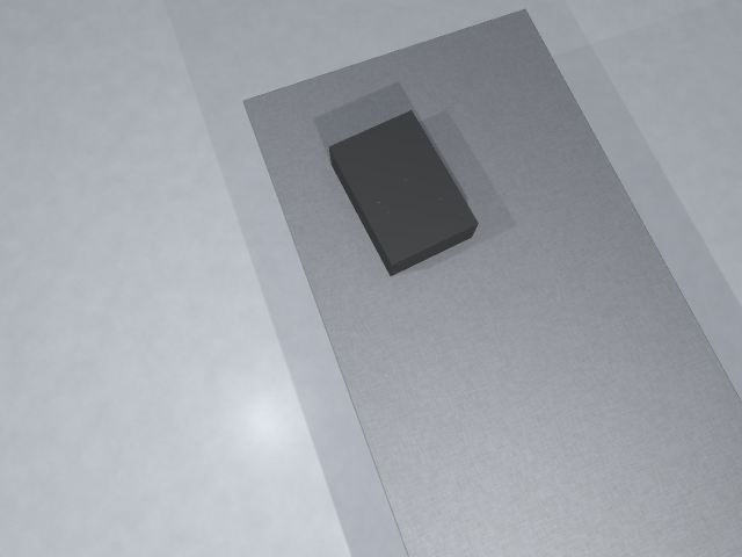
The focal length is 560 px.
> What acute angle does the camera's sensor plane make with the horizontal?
16 degrees
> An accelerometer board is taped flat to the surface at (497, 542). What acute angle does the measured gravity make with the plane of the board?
90 degrees
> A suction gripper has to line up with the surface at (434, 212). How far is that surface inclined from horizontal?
0 degrees
